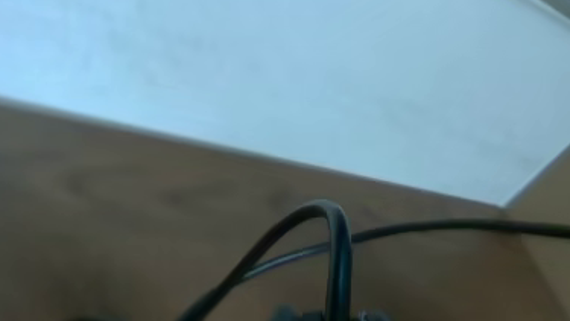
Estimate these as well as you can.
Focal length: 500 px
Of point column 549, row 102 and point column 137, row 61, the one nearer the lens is point column 137, row 61.
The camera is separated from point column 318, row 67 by 627 mm.
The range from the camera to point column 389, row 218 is 766 mm.
